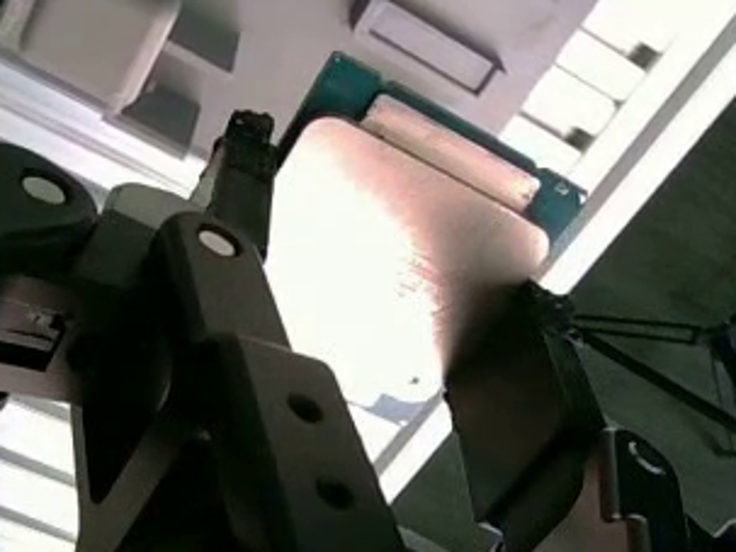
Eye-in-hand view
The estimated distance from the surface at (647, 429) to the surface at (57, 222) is sixty-four inches.
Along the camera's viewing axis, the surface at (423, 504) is sixty-six inches out.
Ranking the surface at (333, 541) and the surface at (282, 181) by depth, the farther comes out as the surface at (282, 181).
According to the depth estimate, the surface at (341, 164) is five inches from the camera.
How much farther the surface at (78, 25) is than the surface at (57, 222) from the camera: five inches.
